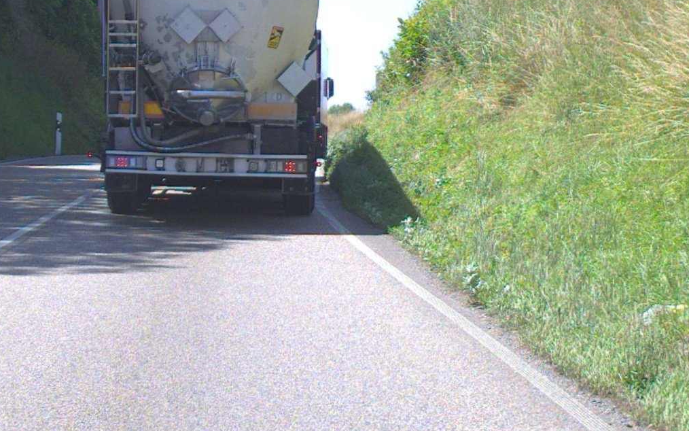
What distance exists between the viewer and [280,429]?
36.8 ft

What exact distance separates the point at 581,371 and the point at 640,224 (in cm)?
580

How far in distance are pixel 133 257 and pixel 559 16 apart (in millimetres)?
10360

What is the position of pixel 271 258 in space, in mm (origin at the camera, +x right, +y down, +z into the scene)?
(-696, 411, 22166)

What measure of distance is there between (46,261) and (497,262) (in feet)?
14.3

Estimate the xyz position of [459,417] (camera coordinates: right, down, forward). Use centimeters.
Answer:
(58, 101, 1179)

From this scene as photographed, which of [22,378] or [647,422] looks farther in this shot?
[22,378]

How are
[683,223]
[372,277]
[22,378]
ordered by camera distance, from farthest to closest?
[372,277] > [683,223] > [22,378]

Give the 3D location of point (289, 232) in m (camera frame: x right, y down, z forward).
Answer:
(-0.61, 0.18, 25.62)

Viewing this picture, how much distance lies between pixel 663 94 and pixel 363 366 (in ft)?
30.4

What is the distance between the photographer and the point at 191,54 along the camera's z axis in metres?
25.5

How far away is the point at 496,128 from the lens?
30332mm

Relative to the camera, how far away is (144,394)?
12.4 metres

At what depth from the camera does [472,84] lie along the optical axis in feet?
111

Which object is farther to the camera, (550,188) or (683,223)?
(550,188)

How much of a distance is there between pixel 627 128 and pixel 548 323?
945 cm

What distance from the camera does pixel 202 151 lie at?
25437mm

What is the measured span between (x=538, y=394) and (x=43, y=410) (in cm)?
282

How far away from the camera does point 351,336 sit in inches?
613

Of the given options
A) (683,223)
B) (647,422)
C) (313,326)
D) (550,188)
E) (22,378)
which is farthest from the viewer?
(550,188)

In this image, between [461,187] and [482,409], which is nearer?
[482,409]

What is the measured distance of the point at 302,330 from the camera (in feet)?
52.4

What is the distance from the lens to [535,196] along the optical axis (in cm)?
2437
